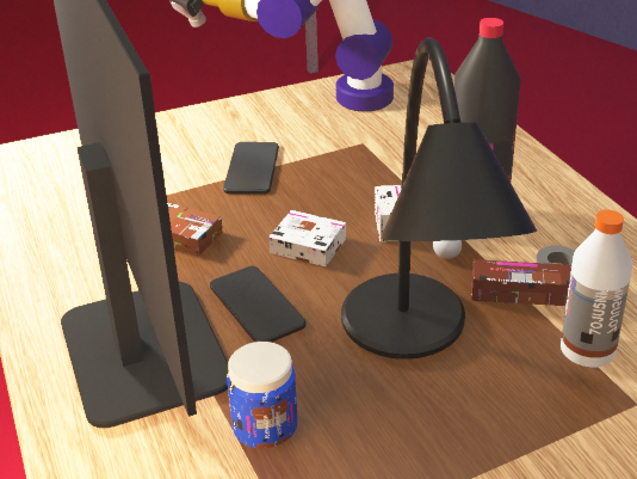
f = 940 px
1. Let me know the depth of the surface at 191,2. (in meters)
approximately 1.63 m
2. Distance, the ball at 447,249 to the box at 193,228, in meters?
approximately 0.36 m
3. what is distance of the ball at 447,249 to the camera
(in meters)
approximately 1.28 m
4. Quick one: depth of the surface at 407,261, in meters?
approximately 1.14 m
